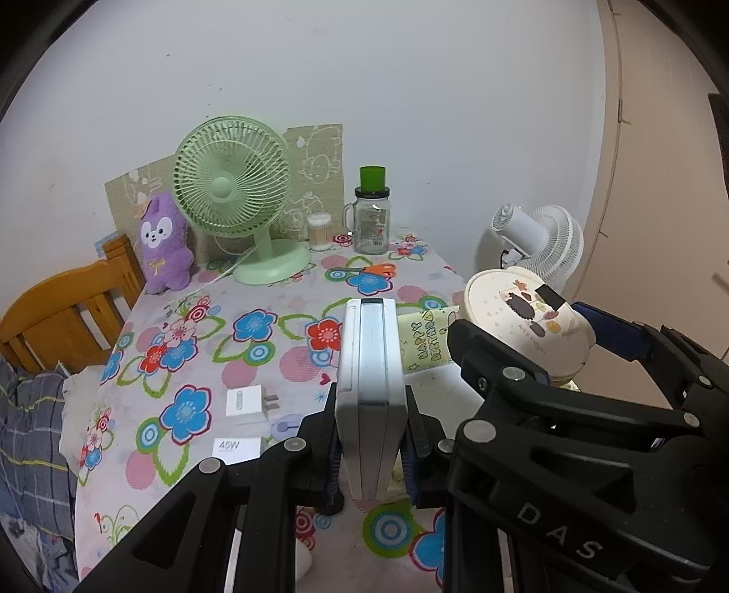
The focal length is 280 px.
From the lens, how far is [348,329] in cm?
8.9

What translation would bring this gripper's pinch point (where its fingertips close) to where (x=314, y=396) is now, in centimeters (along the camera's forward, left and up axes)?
(19.7, 6.5, -6.0)

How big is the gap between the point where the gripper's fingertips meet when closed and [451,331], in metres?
0.05

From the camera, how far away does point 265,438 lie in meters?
0.28

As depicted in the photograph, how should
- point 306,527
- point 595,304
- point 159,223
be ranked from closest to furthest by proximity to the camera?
point 306,527 → point 159,223 → point 595,304

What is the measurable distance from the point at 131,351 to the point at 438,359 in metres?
0.52

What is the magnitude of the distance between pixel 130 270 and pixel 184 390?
1.418 ft

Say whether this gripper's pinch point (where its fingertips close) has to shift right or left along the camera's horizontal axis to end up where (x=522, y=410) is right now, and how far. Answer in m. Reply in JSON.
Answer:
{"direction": "right", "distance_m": 0.040}

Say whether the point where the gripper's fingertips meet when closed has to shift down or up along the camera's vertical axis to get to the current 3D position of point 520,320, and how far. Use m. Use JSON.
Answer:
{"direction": "up", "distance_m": 0.034}

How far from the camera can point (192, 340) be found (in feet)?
1.31

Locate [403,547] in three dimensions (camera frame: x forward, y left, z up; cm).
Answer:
(19.1, -3.3, -20.8)

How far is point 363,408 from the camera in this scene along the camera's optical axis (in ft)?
0.23

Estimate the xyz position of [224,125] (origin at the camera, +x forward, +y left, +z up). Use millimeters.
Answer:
(301, 212, 286)

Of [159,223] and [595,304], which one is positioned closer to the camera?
[159,223]

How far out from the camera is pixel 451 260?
86.2cm

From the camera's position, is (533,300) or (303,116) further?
(303,116)

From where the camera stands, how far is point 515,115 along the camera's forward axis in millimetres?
585

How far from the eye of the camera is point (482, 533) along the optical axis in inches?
1.78

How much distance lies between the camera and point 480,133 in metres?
0.61

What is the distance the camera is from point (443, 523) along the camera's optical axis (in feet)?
0.68

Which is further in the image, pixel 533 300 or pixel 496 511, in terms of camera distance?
pixel 533 300

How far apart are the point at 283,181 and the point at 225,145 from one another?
0.371 feet

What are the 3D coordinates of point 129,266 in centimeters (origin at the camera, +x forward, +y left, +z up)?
(49.3, 58.2, 12.9)

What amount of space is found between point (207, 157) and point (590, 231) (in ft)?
4.38

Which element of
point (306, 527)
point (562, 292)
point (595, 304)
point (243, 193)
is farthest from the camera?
point (562, 292)

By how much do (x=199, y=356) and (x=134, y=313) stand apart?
0.27 meters

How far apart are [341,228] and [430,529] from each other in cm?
65.7
